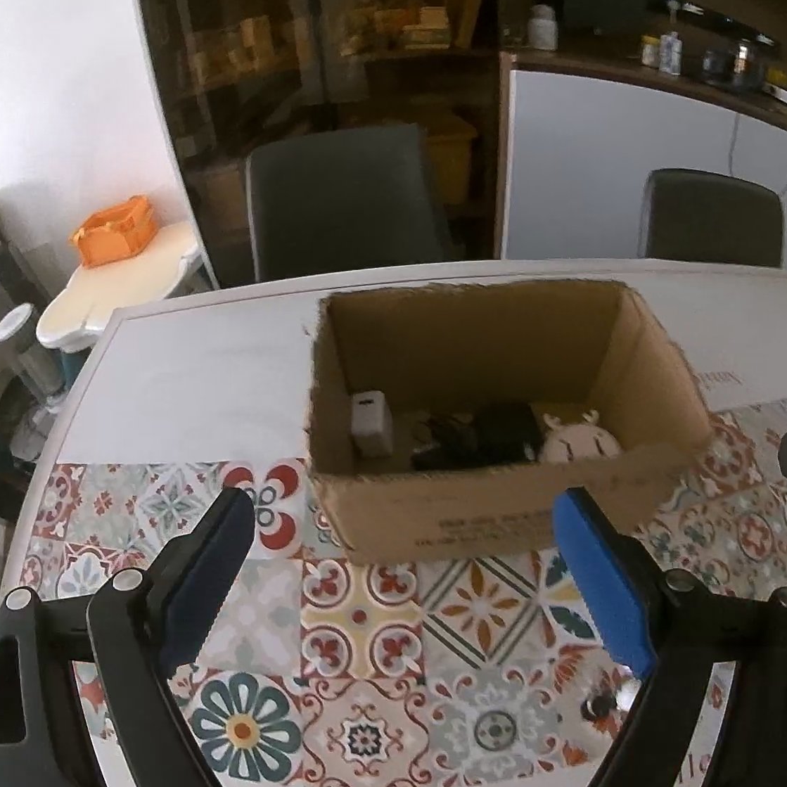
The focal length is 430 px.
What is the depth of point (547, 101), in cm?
77.0
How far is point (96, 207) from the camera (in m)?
1.26
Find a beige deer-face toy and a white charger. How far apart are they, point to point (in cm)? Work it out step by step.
Beige deer-face toy: pixel (578, 444), depth: about 31.7 cm
White charger: pixel (370, 420), depth: about 34.1 cm
Gap in the image plane: about 16.4 cm
Depth gap = 34.1 - 31.7 = 2.4 cm
Total distance = sqrt(gap in the image plane^2 + depth gap^2) = sqrt(16.4^2 + 2.4^2) = 16.6 cm
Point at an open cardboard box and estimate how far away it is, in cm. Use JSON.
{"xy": [480, 518], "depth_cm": 24.1}
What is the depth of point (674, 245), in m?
0.57
